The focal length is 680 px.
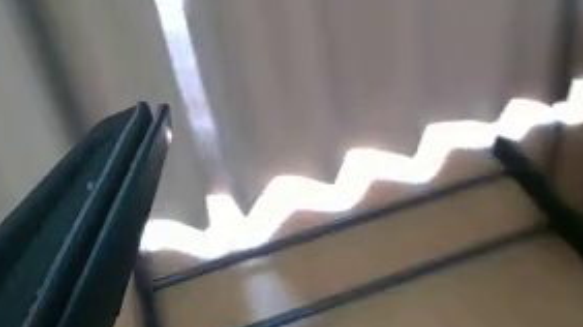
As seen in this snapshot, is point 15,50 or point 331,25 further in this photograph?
point 331,25

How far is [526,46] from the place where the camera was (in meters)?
1.28

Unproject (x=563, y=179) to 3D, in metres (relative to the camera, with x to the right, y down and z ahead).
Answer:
(0.521, 0.028, 1.262)

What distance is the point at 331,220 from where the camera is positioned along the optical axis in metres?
1.26

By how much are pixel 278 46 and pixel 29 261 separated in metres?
0.96

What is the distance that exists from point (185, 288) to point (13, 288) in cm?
104.2

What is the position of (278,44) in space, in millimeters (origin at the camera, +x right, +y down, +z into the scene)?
(-21, -196, 1109)

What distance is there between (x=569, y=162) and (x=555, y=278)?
0.29 metres

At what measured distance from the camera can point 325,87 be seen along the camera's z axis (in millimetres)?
1178

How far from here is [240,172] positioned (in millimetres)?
1223

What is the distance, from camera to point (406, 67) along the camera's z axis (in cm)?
120.7

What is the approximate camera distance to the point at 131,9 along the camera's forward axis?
1000 millimetres

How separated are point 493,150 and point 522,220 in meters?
0.19

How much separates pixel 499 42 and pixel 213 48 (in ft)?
1.80

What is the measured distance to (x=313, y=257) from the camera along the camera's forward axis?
1.20 m

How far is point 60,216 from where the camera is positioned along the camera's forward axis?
194 mm

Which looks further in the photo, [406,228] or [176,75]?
[406,228]

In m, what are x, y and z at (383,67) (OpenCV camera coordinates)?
(0.164, -0.174, 1.202)

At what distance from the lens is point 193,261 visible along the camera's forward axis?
1.23 meters

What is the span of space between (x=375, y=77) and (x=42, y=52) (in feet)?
1.79
